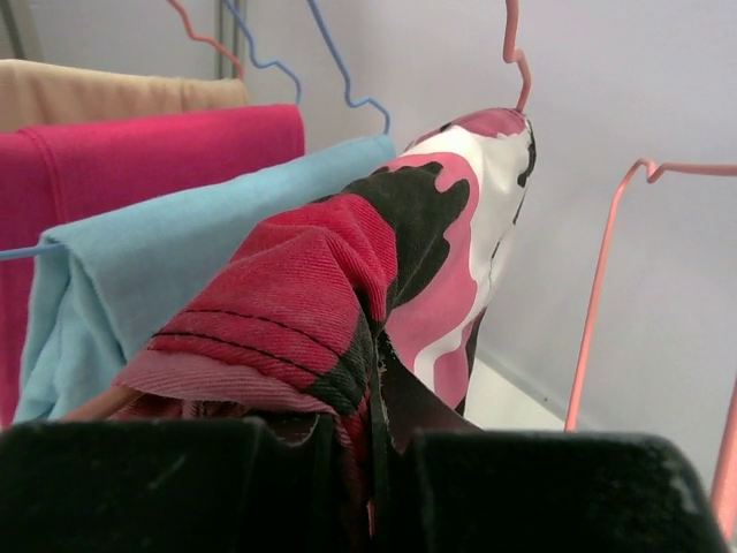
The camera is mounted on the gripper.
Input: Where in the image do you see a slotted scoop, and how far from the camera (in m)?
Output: Not in view
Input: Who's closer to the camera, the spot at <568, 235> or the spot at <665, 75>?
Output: The spot at <665, 75>
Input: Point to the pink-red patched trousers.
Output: <347, 265>
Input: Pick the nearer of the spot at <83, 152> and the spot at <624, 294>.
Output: The spot at <83, 152>
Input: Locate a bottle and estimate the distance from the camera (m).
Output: Not visible
